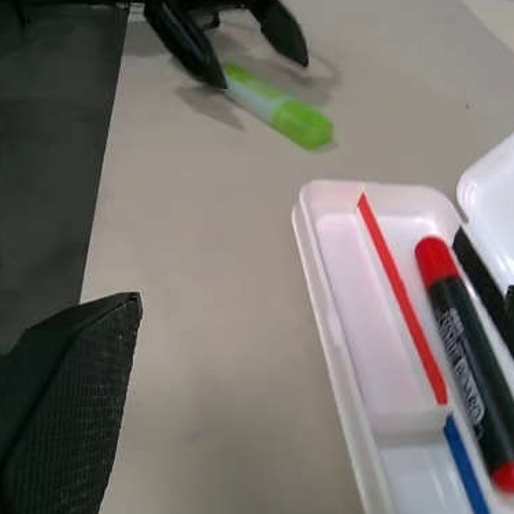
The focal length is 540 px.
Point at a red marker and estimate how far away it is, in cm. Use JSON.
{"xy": [507, 453], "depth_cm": 19.4}
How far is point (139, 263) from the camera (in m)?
0.257
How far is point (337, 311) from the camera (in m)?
0.254
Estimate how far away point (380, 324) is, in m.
0.256
